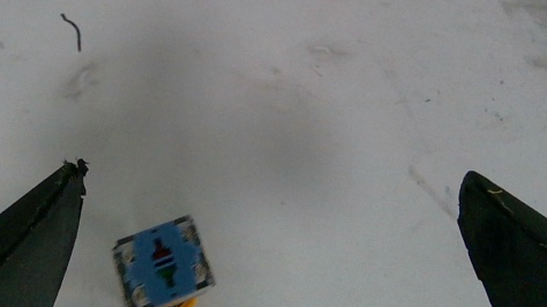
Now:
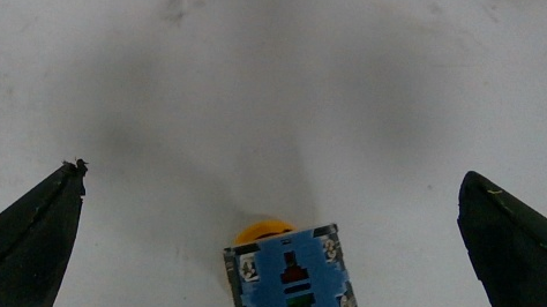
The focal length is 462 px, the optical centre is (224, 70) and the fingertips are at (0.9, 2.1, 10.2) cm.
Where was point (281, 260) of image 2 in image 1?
[151, 244]
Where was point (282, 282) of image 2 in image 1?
[152, 259]
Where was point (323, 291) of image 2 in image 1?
[183, 261]
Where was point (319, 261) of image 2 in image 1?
[179, 241]
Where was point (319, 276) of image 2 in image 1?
[179, 252]
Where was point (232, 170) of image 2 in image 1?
[127, 210]
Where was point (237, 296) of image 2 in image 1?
[122, 278]
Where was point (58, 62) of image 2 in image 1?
out of view
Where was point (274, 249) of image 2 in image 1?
[145, 237]
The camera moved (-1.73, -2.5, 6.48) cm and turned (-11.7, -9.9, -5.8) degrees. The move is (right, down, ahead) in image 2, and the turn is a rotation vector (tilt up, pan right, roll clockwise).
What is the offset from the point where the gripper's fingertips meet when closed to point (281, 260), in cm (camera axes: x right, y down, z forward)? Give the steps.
In image 1: (151, 244)
Lens distortion: small
Without the rotation = (151, 244) rotated by (11.7, 9.9, 5.8) degrees = (222, 137)
Shift in y = 137 − 260 = -123 px
Pixels from centre = 137 − 70 = 67 px
Depth = (focal length × move down − pixels from centre × move ahead) / shift = (462 × (-2.5) − 67 × 6.48) / (-123) = (-1155 − 434.16) / (-123) = -1589.16 / (-123) = 12.9 cm
Right of the camera = (x − centre x) × depth / focal length = (281 − 224) × 12.9 / 462 = 1.6 cm
Down from the camera = (y − centre y) × depth / focal length = (260 − 70) × 12.9 / 462 = 5.3 cm
From the fingertips = (right, down, depth) − fingertips = (1.6, 5.3, 12.9) − (0.9, 2.1, 10.2) = (0.7, 3.2, 2.7) cm
If I closed now, would that point be between the fingertips? no
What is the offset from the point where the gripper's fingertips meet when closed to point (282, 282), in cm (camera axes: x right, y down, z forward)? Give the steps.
In image 1: (152, 259)
Lens distortion: small
Without the rotation = (152, 259) rotated by (11.7, 9.9, 5.8) degrees = (222, 151)
Shift in y = 151 − 282 = -131 px
Pixels from centre = 151 − 70 = 81 px
Depth = (focal length × move down − pixels from centre × move ahead) / shift = (462 × (-2.5) − 81 × 6.48) / (-131) = (-1155 − 524.88) / (-131) = -1679.88 / (-131) = 12.8 cm
Right of the camera = (x − centre x) × depth / focal length = (282 − 224) × 12.8 / 462 = 1.6 cm
Down from the camera = (y − centre y) × depth / focal length = (282 − 70) × 12.8 / 462 = 5.9 cm
From the fingertips = (right, down, depth) − fingertips = (1.6, 5.9, 12.8) − (0.9, 2.1, 10.2) = (0.7, 3.8, 2.6) cm
If I closed now, would that point be between the fingertips? no
